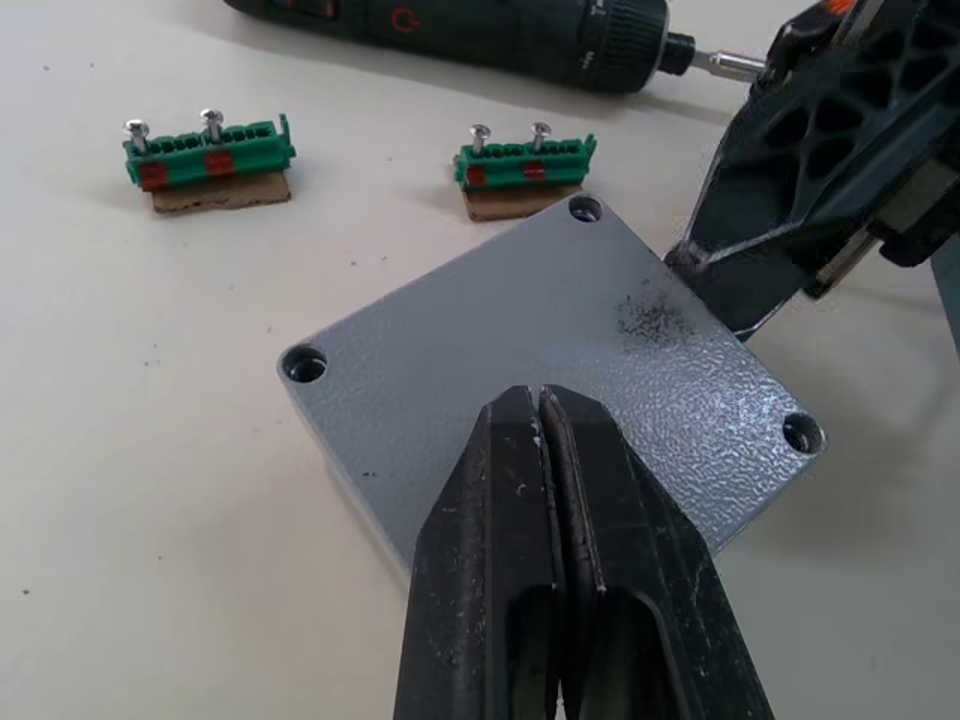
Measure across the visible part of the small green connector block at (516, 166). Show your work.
Physical size ≈ 4.8 cm
Opposite edges: (454, 172), (590, 159)
Size in pixels = sqrt((590 - 454)^2 + (172 - 159)^2) = 137 px
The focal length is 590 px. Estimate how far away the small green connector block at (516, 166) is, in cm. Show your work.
Distance = focal length * physical size / size in pixels = 590 * 4.8 / 137 = 20.7 cm
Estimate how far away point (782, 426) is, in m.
0.109
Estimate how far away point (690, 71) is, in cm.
26.4
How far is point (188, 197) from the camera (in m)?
0.183
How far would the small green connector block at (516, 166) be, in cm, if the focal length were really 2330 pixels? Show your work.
Distance = focal length * physical size / size in pixels = 2330 * 4.8 / 137 = 81.6 cm
